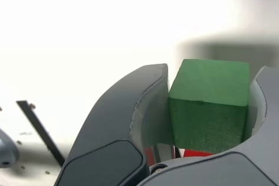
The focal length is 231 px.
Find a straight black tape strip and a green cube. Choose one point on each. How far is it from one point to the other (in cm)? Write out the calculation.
Straight black tape strip: at (39, 129), depth ≈ 32.4 cm
Green cube: at (210, 104), depth ≈ 10.5 cm
Offset in the image plane ≈ 20.8 cm
Depth offset = 32.4 − 10.5 = 21.9 cm
Straight-line distance = √(offset in the image plane² + depth offset²) = √(20.8² + 21.9²) = 30.2 cm
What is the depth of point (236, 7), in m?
0.173
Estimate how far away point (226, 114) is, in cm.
10.6
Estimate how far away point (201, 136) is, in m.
0.117
